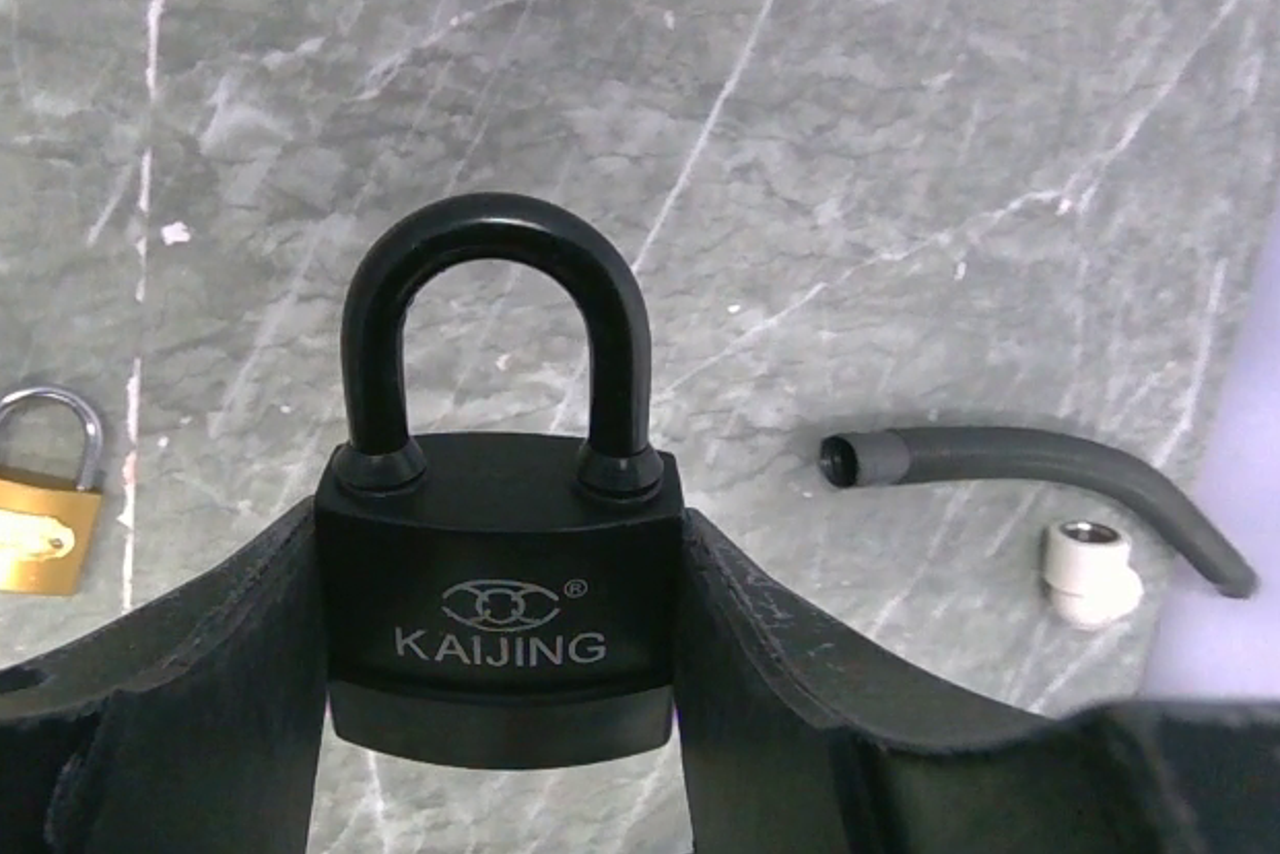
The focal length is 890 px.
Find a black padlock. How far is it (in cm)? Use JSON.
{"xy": [497, 599], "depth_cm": 12.4}
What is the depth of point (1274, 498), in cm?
55.7
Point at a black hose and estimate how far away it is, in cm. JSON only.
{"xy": [1037, 467], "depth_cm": 43.0}
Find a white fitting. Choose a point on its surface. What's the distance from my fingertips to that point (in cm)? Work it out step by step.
Where the fingertips would meet: at (511, 523), depth ~ 14.9 cm
White fitting: at (1091, 570), depth ~ 46.1 cm
Forward = object depth - fingertip depth = 46.1 - 14.9 = 31.2 cm
Right of the fingertips ~ 29.0 cm
Down from the fingertips ~ 6.2 cm
Total distance = sqrt(forward**2 + right**2 + down**2) = sqrt(31.2**2 + 29.0**2 + 6.2**2) = 43.0 cm
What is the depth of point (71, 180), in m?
0.236
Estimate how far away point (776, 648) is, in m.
0.087
